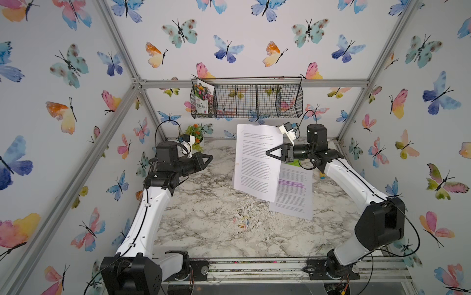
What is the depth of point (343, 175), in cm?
54.1
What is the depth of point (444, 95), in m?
0.608
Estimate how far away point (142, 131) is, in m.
1.048
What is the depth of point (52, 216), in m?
0.497
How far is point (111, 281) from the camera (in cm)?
38.5
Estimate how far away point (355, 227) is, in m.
0.501
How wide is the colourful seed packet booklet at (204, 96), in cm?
11.3
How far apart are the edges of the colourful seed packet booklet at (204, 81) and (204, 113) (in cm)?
15.5
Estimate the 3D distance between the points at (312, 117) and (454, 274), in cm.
86.9
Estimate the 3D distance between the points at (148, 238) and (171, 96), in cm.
81.5
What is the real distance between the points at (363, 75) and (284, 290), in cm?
105.6
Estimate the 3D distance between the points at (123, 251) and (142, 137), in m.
0.785
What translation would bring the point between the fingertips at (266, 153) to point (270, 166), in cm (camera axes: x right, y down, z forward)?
1.9, 5.1, 0.2
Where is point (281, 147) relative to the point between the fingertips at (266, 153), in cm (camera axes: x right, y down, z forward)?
5.6, -2.1, -3.1
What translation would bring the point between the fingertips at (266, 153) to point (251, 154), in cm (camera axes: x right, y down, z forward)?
-5.6, 0.5, 5.2
